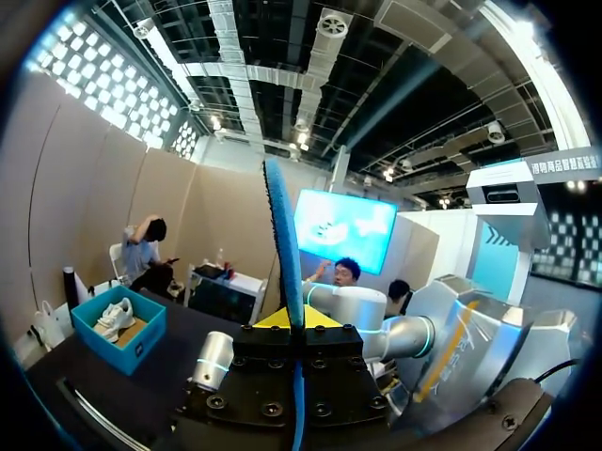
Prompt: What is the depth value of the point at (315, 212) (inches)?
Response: Approx. 80 inches.

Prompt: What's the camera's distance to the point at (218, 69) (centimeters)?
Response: Approx. 307 centimeters.

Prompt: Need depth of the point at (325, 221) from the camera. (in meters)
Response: Approx. 1.96 meters.

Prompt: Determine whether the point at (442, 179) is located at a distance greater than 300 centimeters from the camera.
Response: Yes.

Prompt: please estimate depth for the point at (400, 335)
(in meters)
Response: Approx. 0.39 meters.

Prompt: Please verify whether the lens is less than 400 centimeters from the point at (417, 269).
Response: Yes.

